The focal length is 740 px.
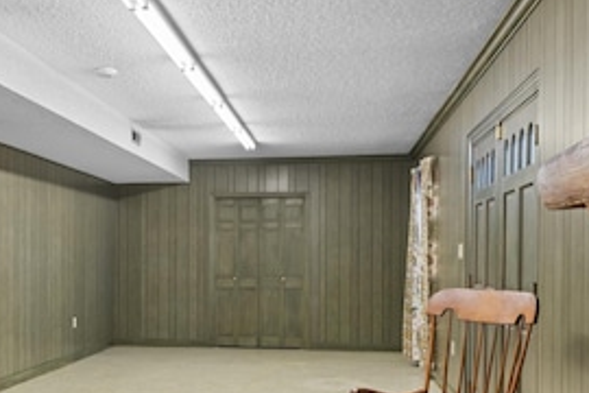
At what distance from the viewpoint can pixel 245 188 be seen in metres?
9.40

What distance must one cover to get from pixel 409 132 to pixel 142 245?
3764 millimetres

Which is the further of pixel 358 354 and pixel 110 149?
pixel 358 354

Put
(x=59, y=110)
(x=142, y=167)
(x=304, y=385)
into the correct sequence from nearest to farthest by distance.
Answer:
(x=59, y=110)
(x=304, y=385)
(x=142, y=167)

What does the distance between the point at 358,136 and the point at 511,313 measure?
5.04m

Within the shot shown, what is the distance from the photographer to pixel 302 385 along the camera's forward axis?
655cm

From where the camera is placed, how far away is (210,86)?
17.6ft

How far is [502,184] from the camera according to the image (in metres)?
4.54

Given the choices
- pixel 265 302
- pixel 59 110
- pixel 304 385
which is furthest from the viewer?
pixel 265 302

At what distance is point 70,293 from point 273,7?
497cm

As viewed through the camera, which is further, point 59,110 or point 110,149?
point 110,149

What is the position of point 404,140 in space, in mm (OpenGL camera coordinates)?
(1126, 572, -8219)

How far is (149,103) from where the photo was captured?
6007mm

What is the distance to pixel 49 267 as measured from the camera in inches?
287

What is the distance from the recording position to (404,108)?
21.5 feet

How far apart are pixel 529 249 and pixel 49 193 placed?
198 inches

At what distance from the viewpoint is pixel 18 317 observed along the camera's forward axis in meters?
6.50

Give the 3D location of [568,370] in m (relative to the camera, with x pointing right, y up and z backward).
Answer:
(1.13, -0.74, -3.27)

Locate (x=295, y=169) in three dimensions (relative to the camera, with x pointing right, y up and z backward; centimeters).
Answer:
(-2, 33, -939)

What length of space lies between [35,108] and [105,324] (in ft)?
15.7

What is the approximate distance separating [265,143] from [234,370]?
250 cm

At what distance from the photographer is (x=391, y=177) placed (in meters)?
9.33
